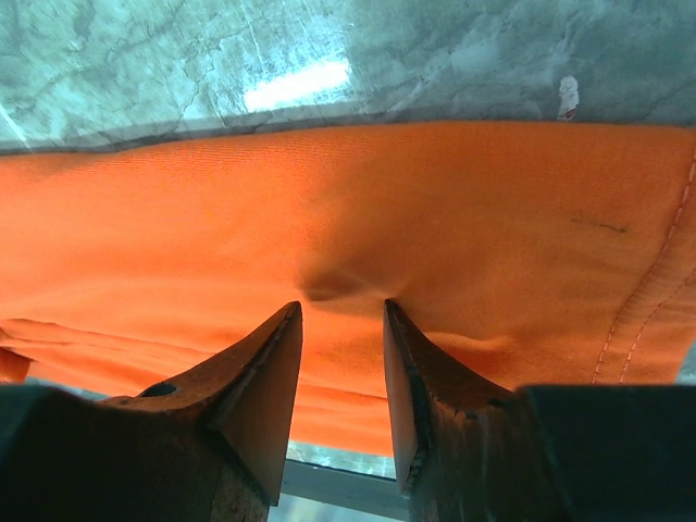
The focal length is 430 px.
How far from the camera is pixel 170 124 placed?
115 mm

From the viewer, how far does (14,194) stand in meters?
0.15

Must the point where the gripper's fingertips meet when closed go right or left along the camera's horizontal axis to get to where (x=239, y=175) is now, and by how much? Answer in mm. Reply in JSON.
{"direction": "left", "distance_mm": 27}

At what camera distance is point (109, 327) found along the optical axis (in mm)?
215

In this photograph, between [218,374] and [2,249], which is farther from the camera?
[2,249]

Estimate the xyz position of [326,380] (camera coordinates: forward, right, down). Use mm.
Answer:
(186, -13, 53)

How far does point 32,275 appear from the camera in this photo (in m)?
0.20

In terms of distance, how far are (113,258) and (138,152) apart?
60 millimetres

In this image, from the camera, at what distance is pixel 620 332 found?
0.374 ft

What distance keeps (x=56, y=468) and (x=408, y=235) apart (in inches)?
3.64

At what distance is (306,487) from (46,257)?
1.101ft

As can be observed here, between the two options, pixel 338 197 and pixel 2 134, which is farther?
pixel 2 134

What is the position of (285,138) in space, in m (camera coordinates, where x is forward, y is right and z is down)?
(0.105, -0.018, -0.030)

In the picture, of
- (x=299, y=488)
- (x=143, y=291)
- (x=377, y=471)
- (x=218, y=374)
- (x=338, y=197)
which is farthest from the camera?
(x=299, y=488)

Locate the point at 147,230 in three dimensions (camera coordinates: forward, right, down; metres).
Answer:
(0.146, -0.072, -0.010)

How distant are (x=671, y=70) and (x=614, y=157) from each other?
0.055 ft

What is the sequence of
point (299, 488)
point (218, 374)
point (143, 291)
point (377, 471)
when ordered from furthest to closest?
point (299, 488) > point (377, 471) > point (143, 291) > point (218, 374)

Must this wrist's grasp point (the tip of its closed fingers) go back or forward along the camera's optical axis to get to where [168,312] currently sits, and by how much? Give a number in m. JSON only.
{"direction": "forward", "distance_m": 0.037}

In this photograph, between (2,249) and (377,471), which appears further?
(377,471)

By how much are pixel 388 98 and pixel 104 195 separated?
101 millimetres

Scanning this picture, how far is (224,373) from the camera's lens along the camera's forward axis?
8.6cm

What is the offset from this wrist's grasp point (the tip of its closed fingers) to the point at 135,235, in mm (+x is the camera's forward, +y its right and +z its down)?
(1, -73, -27)

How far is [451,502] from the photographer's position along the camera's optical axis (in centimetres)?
6.0

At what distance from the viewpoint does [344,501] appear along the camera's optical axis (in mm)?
414

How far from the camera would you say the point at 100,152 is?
131 mm

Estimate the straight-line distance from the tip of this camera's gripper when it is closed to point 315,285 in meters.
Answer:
0.01

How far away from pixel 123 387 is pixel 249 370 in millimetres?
237
